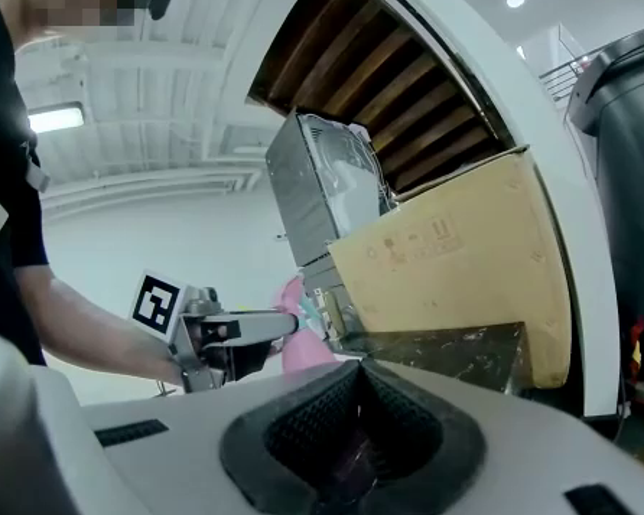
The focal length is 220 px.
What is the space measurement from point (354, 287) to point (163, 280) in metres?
0.46

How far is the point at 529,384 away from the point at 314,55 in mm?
2227

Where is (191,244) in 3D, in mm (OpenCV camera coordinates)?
(-1544, -142, 2458)

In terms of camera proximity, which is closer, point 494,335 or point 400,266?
point 494,335

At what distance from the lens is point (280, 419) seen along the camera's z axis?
0.06 m

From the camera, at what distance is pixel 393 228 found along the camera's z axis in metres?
0.43

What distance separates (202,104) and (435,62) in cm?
202.4

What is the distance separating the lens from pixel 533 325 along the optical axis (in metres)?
0.26

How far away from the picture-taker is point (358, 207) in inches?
42.24

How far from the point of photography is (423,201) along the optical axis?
0.36 metres

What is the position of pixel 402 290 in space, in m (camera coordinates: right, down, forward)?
(0.178, 0.077, 0.465)

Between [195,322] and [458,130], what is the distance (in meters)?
2.36

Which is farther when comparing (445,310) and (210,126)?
(210,126)

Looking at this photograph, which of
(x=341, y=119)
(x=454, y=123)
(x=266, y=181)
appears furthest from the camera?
(x=266, y=181)

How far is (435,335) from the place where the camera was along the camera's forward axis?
397 millimetres

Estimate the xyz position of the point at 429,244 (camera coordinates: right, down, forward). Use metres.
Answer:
(0.200, -0.024, 0.374)

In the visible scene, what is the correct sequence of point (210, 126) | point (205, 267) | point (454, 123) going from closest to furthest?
point (454, 123), point (210, 126), point (205, 267)

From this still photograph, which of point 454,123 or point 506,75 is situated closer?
point 506,75

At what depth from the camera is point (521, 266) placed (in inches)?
10.26

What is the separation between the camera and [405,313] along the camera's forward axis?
483mm

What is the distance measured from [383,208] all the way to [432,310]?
87.8 centimetres

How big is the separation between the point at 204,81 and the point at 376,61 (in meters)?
1.43

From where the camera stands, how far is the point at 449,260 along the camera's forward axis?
1.156 feet
